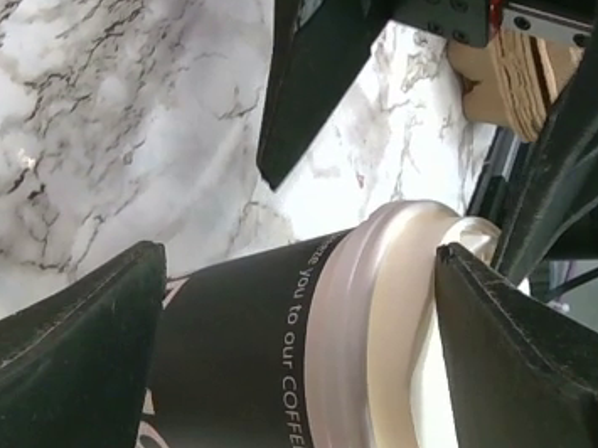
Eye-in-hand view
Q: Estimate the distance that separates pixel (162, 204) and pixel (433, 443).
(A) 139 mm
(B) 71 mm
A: A
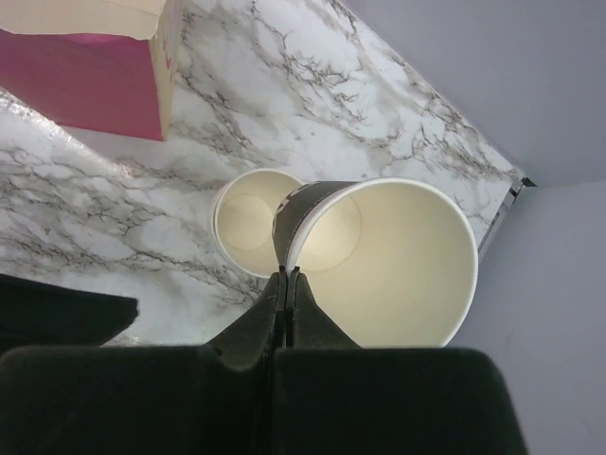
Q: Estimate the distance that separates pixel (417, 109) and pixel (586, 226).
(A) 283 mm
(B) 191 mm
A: A
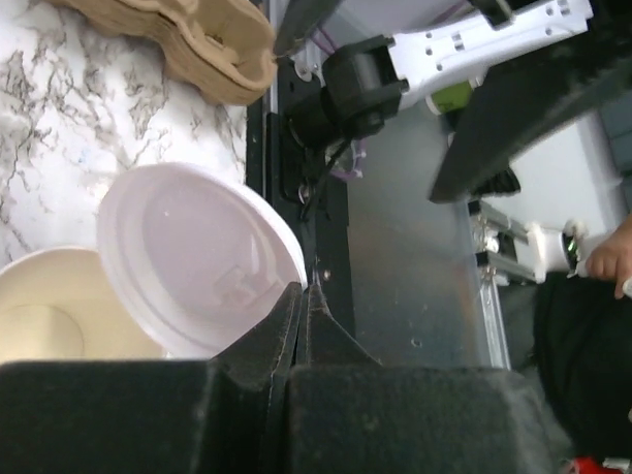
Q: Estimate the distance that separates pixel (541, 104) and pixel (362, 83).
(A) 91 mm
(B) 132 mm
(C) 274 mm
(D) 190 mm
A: C
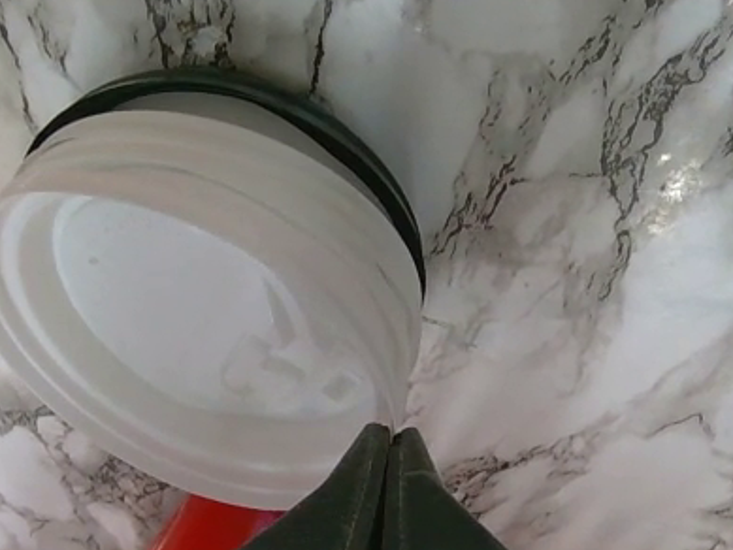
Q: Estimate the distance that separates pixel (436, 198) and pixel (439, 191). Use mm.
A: 2 mm
